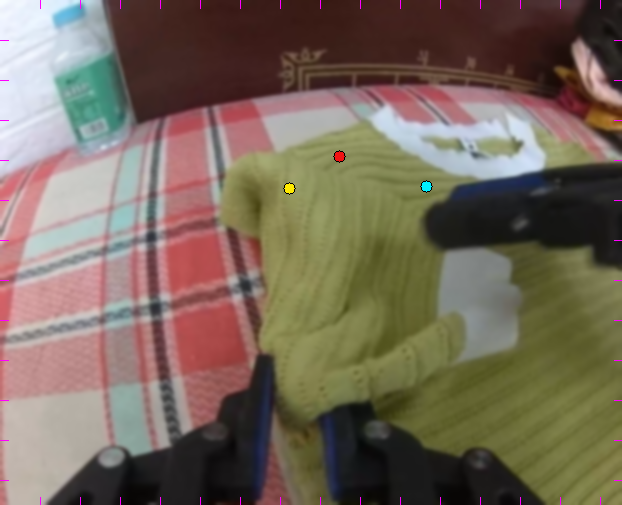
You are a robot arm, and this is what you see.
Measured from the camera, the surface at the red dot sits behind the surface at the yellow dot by 5.1 cm.
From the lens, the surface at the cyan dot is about 19.9 cm away.
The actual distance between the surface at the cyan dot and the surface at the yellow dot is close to 9.3 cm.
